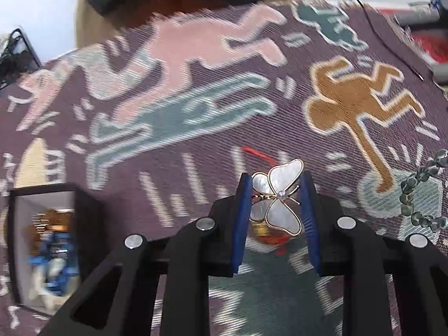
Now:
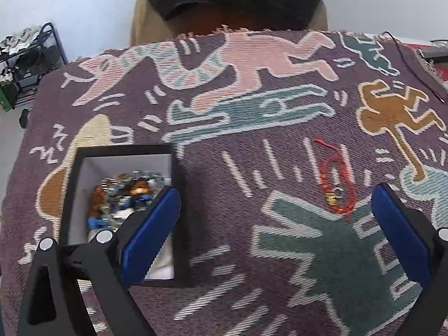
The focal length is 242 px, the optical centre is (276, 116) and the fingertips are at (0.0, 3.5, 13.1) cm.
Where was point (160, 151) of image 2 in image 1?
[64, 188]
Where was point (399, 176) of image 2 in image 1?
[357, 188]
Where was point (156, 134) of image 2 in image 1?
[81, 156]
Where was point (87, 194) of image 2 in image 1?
[27, 230]
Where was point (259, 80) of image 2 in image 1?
[189, 76]
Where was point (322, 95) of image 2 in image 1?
[262, 87]
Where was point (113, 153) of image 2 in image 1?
[33, 191]
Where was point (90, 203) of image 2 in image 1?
[31, 240]
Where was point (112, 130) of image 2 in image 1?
[46, 155]
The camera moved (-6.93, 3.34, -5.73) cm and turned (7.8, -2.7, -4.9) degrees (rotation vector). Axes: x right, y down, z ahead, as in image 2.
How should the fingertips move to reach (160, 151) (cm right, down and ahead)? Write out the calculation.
Match in image 1: (64, 188)
Lens distortion: too large to triangulate
Depth by eye ≈ 19.0 cm
Right of the camera ≈ -10.0 cm
Down from the camera ≈ 3.0 cm
Offset = (right, down, depth) − fingertips = (-10.0, 3.0, 19.0) − (0.0, 3.5, 13.1) = (-10.0, -0.5, 5.9) cm
Between the fingers? no
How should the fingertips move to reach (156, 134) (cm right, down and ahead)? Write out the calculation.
Match in image 1: (81, 156)
Lens distortion: too large to triangulate
Depth by eye ≈ 26.4 cm
Right of the camera ≈ -14.4 cm
Down from the camera ≈ 2.1 cm
Offset = (right, down, depth) − fingertips = (-14.4, 2.1, 26.4) − (0.0, 3.5, 13.1) = (-14.4, -1.4, 13.3) cm
Between the fingers? no
